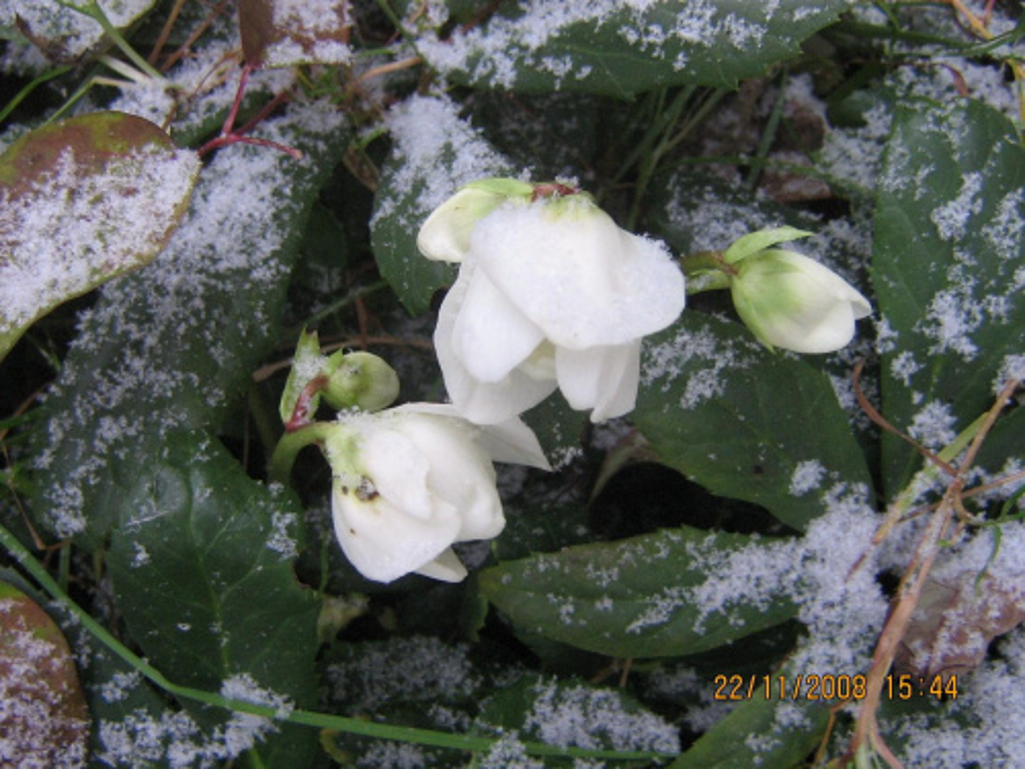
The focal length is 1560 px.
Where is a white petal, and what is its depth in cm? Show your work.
Position in the image: (579, 273)
Opposite edges: (472, 234), (679, 312)
Apparent size = √((679 - 472)² + (312 - 234)²) = 221 px
Actual size ≈ 4.9 cm
Depth = focal length · actual size / apparent size = 1560 · 4.9 / 221 = 34.6 cm
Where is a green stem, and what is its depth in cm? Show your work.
Position in the image: (294, 450)
Opposite edges: (269, 476), (322, 423)
Apparent size = √((322 - 269)² + (476 - 423)²) = 75 px
Actual size ≈ 2.0 cm
Depth = focal length · actual size / apparent size = 1560 · 2.0 / 75 = 41.6 cm
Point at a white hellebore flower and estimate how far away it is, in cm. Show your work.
Position in the image: (546, 304)
Opposite edges: (421, 249), (665, 327)
Apparent size = √((665 - 421)² + (327 - 249)²) = 256 px
Actual size ≈ 5.8 cm
Depth = focal length · actual size / apparent size = 1560 · 5.8 / 256 = 35.3 cm
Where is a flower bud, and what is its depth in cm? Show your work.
Position in the image: (796, 302)
Opposite edges: (732, 275), (853, 327)
Apparent size = √((853 - 732)² + (327 - 275)²) = 132 px
Actual size ≈ 3.2 cm
Depth = focal length · actual size / apparent size = 1560 · 3.2 / 132 = 37.8 cm
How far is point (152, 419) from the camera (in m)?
0.433
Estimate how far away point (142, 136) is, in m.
0.404
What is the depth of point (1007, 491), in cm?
44.3
